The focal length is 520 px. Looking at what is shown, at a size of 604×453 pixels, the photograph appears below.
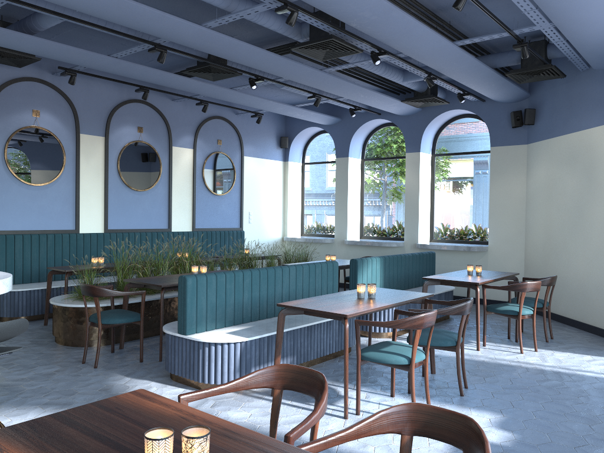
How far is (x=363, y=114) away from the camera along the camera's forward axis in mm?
10435

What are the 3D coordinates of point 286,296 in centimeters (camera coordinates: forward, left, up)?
(536, 15, -72)

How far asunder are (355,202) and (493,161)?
303 cm

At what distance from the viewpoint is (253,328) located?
4692 mm

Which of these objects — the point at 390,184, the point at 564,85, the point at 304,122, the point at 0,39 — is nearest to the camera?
the point at 0,39

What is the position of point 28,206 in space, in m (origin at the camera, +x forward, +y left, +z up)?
(7.47, 3.91, 0.28)

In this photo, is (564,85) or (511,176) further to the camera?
(511,176)

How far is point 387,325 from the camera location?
373cm

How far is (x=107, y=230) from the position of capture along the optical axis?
27.6 ft

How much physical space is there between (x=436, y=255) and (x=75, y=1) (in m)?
7.00

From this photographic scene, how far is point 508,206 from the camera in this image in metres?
8.65

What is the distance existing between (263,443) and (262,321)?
339 centimetres

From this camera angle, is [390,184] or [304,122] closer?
[390,184]

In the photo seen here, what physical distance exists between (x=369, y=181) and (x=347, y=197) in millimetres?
639

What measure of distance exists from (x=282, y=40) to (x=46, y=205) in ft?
13.7

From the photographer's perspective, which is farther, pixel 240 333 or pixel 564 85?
pixel 564 85

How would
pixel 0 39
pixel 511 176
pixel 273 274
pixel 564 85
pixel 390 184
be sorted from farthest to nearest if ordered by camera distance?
pixel 390 184 → pixel 511 176 → pixel 564 85 → pixel 0 39 → pixel 273 274

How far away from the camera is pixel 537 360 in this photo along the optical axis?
5465mm

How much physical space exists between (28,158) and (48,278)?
1.88m

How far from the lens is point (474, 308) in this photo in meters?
8.51

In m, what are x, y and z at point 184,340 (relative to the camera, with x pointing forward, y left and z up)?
(4.43, 1.00, -0.96)

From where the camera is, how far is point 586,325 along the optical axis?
22.6 ft

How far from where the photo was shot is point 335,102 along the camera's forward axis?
9.58 m
